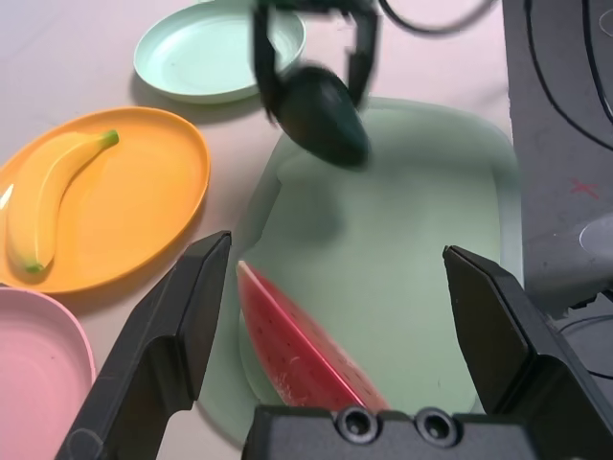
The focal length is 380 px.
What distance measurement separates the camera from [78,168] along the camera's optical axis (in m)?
0.364

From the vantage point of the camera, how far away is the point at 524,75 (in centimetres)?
144.5

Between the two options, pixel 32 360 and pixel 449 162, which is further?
pixel 449 162

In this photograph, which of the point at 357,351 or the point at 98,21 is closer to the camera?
the point at 357,351

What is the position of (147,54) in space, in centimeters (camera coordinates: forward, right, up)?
(45.5, -19.3, 21.7)

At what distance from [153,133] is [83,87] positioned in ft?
0.483

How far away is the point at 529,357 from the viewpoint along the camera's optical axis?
7.9 cm

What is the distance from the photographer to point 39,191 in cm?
32.8

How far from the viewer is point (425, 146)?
13.80 inches

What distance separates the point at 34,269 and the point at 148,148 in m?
0.152

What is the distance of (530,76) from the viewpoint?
143.7cm

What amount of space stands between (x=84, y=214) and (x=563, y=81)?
165.5 cm

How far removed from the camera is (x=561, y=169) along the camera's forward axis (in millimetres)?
1191

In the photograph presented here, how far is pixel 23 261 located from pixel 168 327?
11.41 inches

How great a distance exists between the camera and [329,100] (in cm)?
25.2

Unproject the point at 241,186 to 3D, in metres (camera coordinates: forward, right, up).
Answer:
(0.346, -0.059, 0.042)

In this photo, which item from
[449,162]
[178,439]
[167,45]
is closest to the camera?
[178,439]
